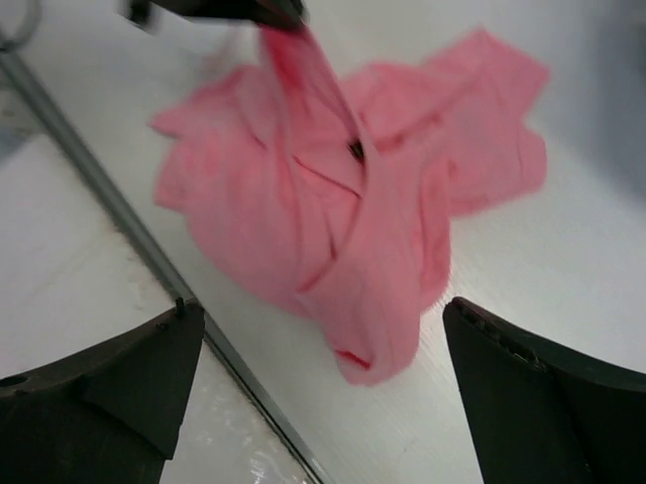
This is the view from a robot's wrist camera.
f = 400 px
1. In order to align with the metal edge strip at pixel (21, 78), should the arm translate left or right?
left
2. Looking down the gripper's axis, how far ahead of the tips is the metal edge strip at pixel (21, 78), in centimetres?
31.8
